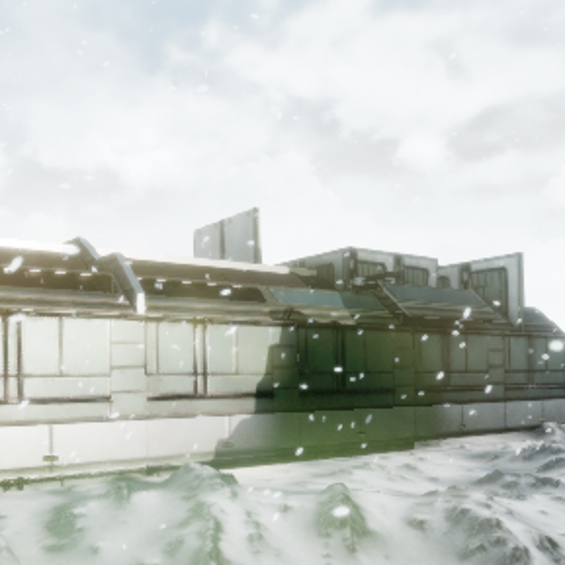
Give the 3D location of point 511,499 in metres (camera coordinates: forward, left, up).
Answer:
(9.82, -3.32, -3.30)

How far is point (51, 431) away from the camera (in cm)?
948

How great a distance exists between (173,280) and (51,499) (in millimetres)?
5414

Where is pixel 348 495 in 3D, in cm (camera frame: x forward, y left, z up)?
(878, -90, -302)

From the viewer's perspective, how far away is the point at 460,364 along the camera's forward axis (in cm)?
1669

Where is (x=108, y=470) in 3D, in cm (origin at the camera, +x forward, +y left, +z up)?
(1004, 296, -322)

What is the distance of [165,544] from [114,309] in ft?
16.8

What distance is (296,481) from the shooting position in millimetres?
10657

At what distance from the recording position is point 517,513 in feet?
29.6

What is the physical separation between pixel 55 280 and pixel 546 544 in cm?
1114

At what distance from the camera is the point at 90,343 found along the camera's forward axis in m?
10.2

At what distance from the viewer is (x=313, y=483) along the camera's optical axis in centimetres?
1030

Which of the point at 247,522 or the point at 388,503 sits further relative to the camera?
the point at 388,503

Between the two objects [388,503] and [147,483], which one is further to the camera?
[147,483]

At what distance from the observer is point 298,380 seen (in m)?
13.1

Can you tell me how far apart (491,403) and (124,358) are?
10.7 metres

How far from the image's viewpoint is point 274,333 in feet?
42.2

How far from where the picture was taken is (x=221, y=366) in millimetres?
11899

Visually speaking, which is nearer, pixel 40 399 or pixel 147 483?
pixel 40 399

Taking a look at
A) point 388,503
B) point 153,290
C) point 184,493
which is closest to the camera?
point 184,493

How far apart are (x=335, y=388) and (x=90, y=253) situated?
5969 mm

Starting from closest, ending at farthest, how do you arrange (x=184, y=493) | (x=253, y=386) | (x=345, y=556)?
(x=345, y=556)
(x=184, y=493)
(x=253, y=386)

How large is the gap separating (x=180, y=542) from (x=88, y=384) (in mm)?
4110
